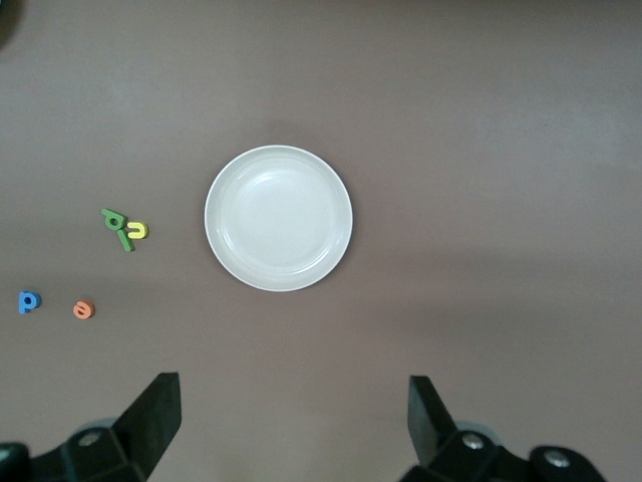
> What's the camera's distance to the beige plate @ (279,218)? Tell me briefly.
Around 54.2 centimeters.
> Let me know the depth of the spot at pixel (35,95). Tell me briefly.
51.6 centimeters.
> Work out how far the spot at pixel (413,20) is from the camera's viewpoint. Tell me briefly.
Close to 49.8 centimeters.
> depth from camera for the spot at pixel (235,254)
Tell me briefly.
54.7 centimeters from the camera.
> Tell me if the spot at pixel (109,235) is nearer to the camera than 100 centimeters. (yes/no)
Yes
